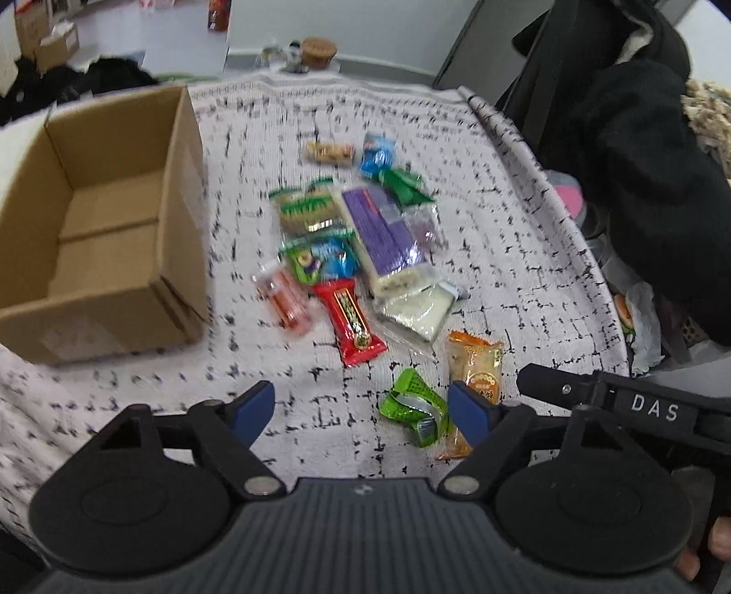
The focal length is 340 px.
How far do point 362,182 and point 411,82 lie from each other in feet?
4.252

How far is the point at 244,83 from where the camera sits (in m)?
0.344

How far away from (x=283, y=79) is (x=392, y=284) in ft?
1.106

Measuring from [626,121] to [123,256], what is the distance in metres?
0.546

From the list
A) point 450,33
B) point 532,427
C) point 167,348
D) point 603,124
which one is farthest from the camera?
point 450,33

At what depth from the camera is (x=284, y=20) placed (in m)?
0.909

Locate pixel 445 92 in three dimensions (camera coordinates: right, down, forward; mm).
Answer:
(130, -332, 447)

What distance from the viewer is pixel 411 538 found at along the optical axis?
0.150 feet

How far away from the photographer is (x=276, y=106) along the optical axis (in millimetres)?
340

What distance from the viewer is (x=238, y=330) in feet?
0.793

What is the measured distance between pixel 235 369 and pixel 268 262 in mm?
94

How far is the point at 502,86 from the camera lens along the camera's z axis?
36.21 inches

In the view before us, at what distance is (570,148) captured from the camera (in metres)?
0.351

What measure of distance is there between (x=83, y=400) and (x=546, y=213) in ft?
1.619

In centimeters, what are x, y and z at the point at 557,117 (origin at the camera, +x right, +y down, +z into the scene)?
(25.0, -23.9, 33.3)

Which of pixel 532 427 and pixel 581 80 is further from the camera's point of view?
pixel 581 80

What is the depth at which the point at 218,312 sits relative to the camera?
9.57 inches

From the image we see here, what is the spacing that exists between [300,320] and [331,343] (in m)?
0.030

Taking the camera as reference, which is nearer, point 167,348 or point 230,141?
point 167,348

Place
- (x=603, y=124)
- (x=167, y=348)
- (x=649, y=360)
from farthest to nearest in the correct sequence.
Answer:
(x=649, y=360)
(x=603, y=124)
(x=167, y=348)

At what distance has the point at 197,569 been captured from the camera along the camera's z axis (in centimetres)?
3.5

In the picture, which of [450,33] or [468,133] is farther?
[450,33]

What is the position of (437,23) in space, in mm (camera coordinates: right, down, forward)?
(301, -1128, 994)
